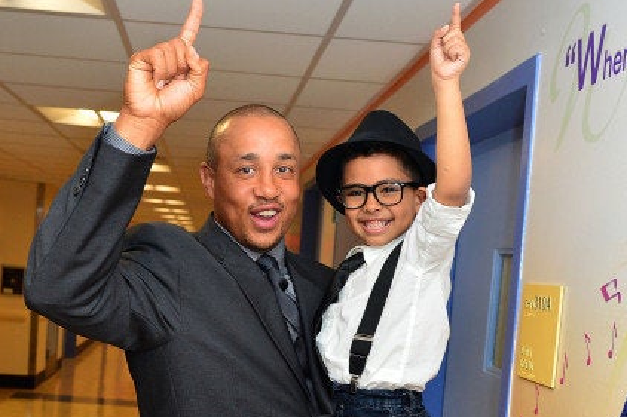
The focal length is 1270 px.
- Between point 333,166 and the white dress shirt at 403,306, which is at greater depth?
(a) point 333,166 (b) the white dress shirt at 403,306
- (a)
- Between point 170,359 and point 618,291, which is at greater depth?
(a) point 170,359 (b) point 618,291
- (b)
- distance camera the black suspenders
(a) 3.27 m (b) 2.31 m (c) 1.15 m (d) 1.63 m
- (b)
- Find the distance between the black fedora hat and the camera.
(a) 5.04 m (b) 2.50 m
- (b)
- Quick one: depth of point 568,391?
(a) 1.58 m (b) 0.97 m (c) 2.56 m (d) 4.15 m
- (c)
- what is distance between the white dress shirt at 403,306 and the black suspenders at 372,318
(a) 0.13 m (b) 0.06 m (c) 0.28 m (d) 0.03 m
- (b)
